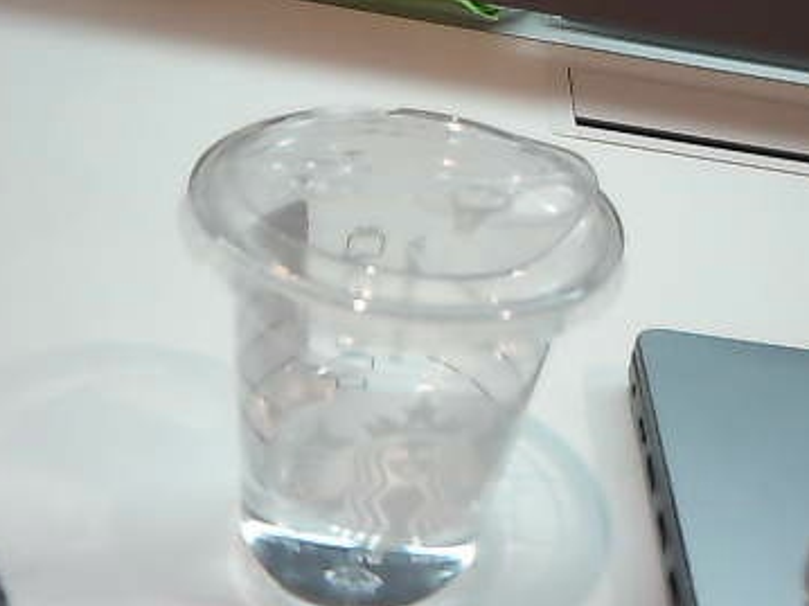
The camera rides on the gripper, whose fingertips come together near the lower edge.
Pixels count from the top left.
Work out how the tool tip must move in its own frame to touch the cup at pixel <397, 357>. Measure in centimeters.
Left by 1.2 centimeters, down by 4.9 centimeters, forward by 9.4 centimeters
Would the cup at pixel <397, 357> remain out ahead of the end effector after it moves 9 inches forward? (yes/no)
No
